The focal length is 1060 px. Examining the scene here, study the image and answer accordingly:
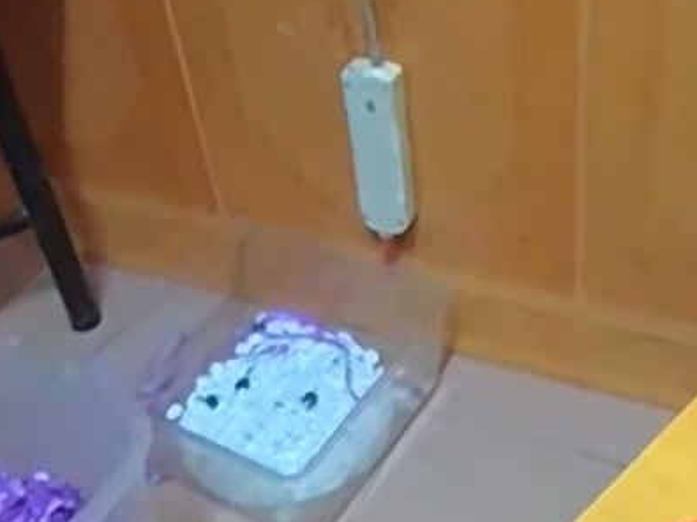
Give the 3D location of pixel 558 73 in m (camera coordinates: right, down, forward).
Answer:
(0.195, -0.174, 0.973)

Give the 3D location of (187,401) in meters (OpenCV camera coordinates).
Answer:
(-0.189, 0.165, 1.253)

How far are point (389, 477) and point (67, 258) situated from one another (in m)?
0.506

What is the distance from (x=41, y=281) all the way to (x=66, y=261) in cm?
5.3

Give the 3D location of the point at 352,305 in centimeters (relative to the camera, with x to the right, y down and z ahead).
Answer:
(0.5, 5.9, 138.6)

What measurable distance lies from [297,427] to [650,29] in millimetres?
594

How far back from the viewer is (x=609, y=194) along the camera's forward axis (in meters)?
1.000

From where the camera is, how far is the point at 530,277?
1.149 m

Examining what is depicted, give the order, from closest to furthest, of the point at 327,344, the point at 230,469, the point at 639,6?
1. the point at 639,6
2. the point at 230,469
3. the point at 327,344

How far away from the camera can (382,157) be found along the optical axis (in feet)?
3.449

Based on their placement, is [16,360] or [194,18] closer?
[194,18]

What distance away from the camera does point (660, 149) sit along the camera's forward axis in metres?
0.931

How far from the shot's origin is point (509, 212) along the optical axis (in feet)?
3.632

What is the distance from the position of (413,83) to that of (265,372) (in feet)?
1.408

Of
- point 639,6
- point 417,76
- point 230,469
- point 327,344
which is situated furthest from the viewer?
point 327,344

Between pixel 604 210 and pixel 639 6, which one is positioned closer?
pixel 639 6

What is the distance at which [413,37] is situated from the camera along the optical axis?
38.59 inches

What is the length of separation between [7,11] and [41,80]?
0.126 metres

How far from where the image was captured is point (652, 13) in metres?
0.865

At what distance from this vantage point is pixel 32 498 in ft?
3.480

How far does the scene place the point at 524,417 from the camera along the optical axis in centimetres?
118.1

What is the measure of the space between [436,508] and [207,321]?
1.368ft

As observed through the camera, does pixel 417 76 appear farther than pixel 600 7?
Yes
